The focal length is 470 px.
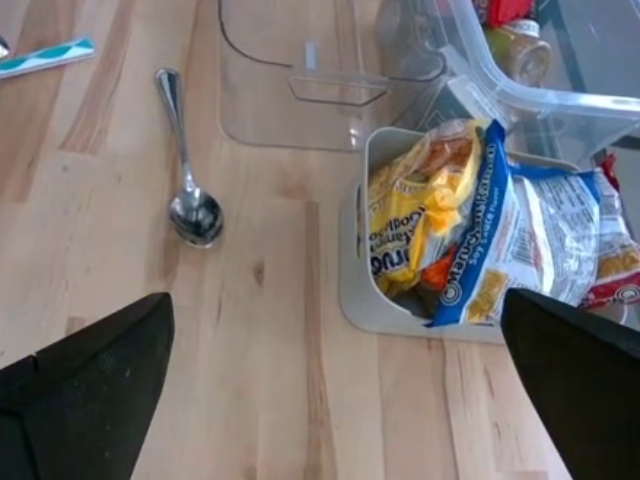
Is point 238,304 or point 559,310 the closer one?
point 559,310

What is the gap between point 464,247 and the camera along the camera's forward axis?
0.30m

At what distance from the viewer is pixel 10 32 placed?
0.39m

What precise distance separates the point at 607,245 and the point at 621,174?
6.149 feet

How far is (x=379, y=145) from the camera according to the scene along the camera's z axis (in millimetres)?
354

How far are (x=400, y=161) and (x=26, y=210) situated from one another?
269mm

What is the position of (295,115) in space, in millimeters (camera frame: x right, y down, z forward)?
(-23, -113, 431)

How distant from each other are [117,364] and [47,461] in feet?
0.06

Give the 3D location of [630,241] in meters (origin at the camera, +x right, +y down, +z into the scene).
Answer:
(0.214, 0.001, 0.332)

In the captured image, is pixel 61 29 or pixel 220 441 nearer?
pixel 220 441

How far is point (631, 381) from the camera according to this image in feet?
0.24

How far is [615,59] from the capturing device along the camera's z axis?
409mm

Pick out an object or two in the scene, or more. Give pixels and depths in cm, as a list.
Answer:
- handle (38, 57): 37.4 cm

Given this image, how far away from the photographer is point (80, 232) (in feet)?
1.10

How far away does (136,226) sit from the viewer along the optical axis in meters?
0.35

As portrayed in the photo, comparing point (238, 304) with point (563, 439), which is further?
point (238, 304)

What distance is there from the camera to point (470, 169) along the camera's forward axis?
30.7 centimetres

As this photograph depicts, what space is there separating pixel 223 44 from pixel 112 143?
15.1cm
